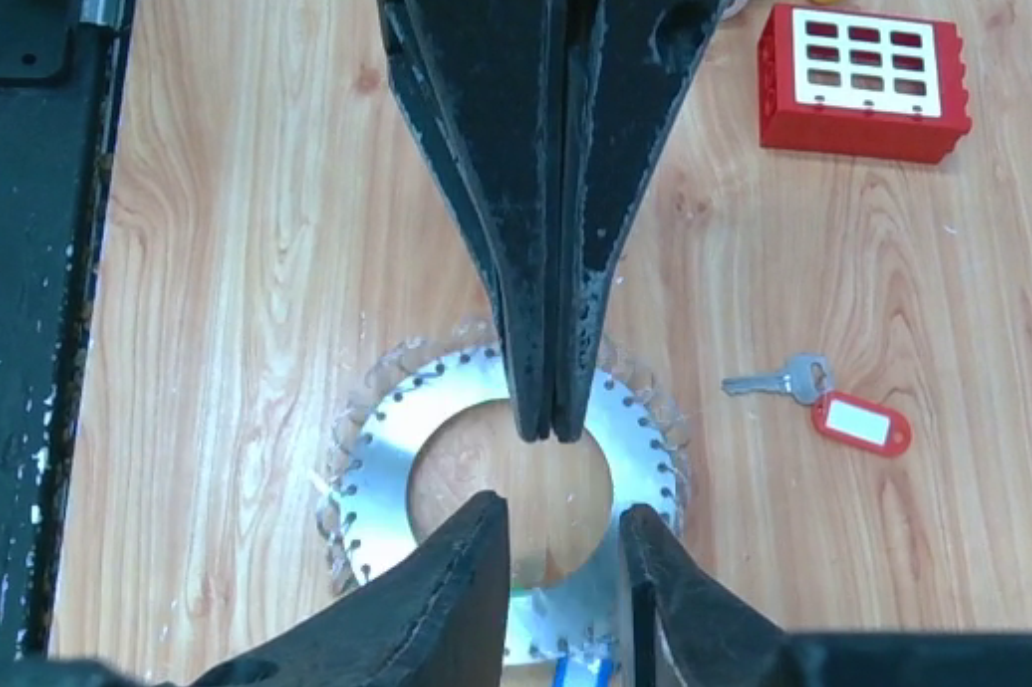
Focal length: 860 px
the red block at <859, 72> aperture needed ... 2.7 in
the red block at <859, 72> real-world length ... 4.0 in
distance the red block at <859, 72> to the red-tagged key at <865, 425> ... 6.8 in
